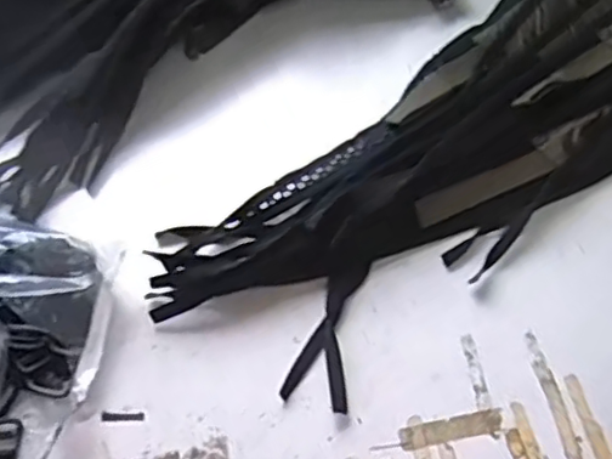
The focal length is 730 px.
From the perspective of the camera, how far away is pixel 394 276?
531 mm

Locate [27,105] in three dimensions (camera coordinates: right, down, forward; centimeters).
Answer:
(-22.4, -10.1, 61.3)

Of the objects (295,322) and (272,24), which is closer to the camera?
(295,322)

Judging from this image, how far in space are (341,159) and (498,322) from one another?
6.72 inches

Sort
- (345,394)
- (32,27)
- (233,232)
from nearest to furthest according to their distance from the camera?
(345,394) < (233,232) < (32,27)

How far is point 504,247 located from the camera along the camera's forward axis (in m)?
0.533

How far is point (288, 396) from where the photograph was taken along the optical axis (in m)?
0.490

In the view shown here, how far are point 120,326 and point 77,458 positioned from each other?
0.289 ft

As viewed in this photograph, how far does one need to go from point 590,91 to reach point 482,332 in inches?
9.25

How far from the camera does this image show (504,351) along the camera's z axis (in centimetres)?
49.9

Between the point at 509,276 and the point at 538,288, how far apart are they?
0.022 meters

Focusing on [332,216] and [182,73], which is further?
[182,73]

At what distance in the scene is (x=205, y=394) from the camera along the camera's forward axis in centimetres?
49.8

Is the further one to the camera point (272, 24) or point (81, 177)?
point (272, 24)

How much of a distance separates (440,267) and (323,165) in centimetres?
12.0

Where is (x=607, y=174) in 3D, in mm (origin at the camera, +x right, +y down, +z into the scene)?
(237, -43, 557)

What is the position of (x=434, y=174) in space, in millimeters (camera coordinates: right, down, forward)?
(95, -41, 535)

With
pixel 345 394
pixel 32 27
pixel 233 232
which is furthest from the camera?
pixel 32 27

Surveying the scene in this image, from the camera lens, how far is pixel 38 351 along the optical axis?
1.617 feet

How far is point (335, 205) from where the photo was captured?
1.677ft

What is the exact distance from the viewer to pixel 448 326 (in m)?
0.510

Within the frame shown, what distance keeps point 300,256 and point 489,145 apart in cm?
17.4

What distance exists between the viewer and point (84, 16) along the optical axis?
61.8cm
